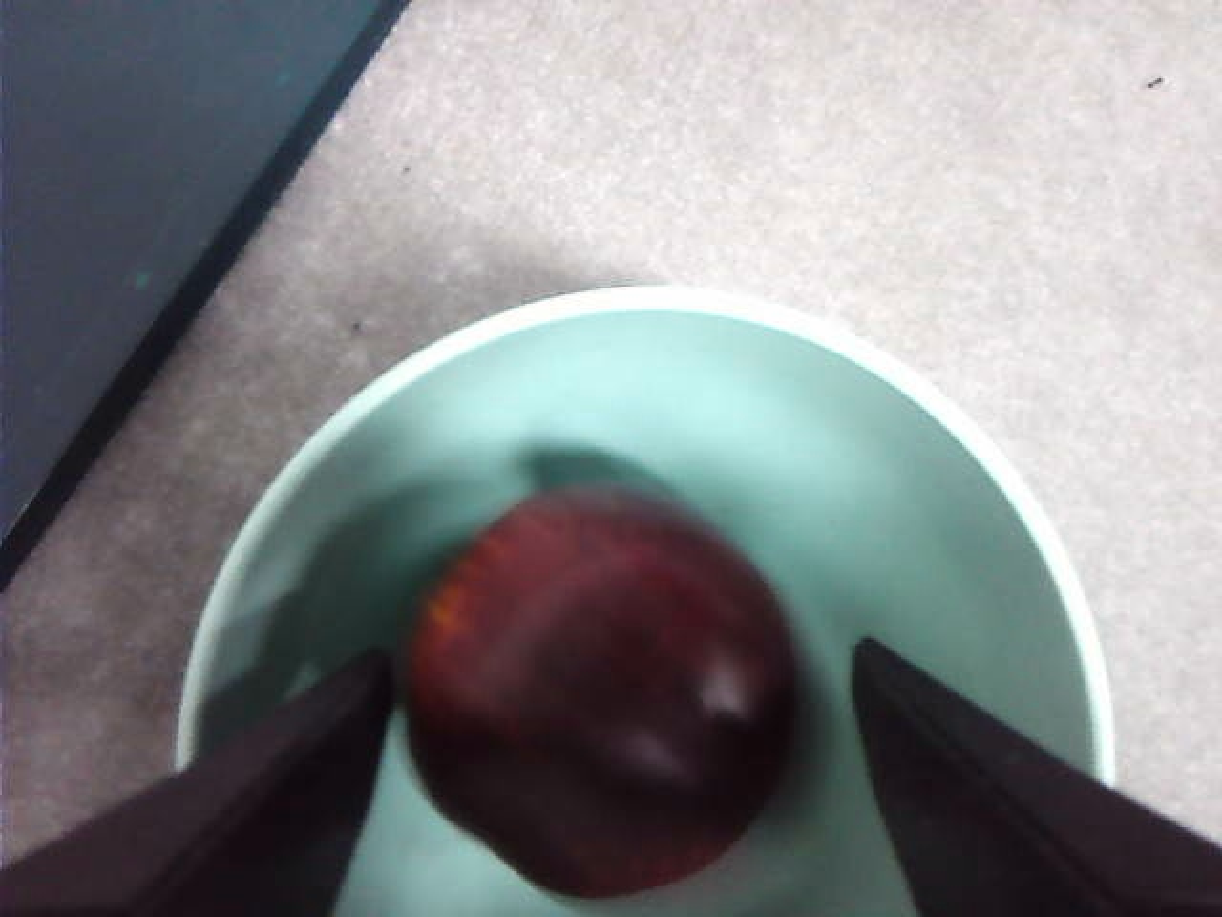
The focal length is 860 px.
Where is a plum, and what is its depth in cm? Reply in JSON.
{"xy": [602, 719], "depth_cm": 10.7}
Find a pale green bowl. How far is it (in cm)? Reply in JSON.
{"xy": [631, 308], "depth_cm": 12.2}
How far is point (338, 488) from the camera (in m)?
0.123
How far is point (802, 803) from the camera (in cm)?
15.3
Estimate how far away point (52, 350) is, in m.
0.169
